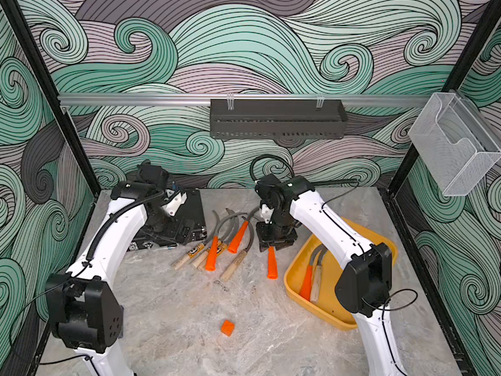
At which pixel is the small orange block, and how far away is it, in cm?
(227, 327), 86.4 cm
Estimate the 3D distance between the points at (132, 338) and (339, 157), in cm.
93.3
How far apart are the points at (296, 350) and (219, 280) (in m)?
0.301
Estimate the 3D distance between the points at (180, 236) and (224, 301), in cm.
28.8
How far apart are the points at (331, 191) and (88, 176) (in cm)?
94.9
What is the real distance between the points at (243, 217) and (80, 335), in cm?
74.6
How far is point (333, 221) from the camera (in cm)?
61.8
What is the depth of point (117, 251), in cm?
52.9
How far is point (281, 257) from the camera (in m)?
1.037
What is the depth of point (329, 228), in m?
0.622
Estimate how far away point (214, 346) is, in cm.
85.4
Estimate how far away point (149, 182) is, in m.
0.683
